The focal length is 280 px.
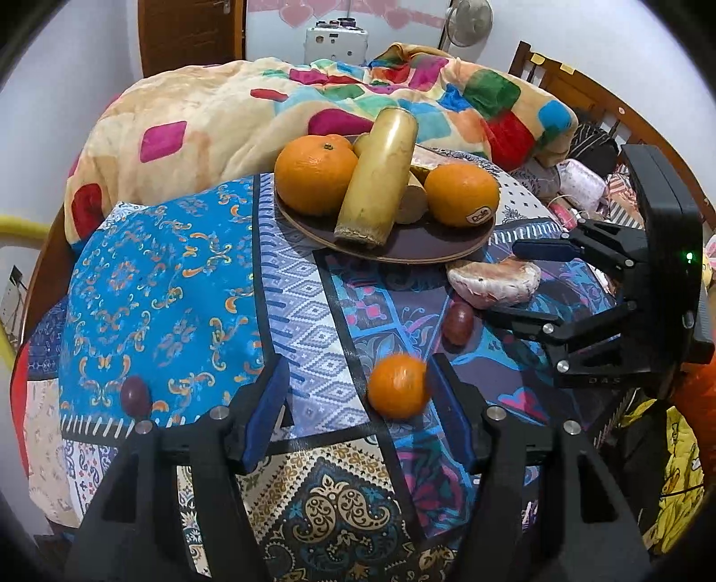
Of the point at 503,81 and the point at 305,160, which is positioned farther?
the point at 503,81

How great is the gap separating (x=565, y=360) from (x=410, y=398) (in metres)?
0.088

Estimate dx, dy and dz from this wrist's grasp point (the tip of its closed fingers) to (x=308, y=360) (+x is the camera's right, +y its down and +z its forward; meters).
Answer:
(-0.028, 0.006, 0.017)

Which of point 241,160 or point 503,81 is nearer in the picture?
point 241,160

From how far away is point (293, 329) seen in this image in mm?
159

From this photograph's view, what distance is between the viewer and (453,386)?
89mm

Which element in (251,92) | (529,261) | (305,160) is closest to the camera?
(305,160)

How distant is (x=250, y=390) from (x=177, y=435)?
0.106 ft

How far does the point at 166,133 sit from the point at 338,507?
0.551 meters

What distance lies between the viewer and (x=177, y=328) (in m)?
0.149

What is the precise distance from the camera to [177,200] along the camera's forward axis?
0.213 metres

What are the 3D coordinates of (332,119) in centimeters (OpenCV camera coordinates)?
(-4.0, -25.3, 35.7)

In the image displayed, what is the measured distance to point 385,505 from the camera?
0.105 m

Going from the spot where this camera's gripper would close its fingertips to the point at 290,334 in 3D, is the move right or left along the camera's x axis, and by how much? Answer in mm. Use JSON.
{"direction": "left", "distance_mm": 40}

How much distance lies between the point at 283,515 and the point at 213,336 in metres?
0.108

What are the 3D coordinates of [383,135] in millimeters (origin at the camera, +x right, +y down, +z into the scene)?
(16, -102, 163)

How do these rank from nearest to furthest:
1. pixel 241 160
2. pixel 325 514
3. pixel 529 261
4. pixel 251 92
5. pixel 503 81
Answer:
pixel 325 514 → pixel 529 261 → pixel 241 160 → pixel 251 92 → pixel 503 81

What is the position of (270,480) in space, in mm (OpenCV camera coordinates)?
(-44, 96, 107)

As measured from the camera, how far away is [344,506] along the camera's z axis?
0.339ft

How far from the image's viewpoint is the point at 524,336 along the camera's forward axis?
148 mm

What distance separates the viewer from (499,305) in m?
0.167

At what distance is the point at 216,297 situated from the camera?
0.157 m

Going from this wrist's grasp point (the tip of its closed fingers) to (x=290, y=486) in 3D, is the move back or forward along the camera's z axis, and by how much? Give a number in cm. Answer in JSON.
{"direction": "back", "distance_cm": 2.4}

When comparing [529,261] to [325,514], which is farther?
[529,261]

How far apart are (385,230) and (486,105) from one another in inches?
25.97

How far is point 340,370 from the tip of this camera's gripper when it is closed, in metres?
0.022

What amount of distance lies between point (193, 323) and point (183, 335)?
0.011 meters
